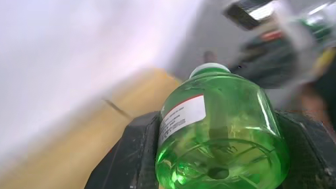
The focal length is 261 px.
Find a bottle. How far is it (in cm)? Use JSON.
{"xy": [217, 142], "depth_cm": 7.0}
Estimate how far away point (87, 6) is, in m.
0.258
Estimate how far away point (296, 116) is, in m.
0.079
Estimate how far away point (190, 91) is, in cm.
8.4
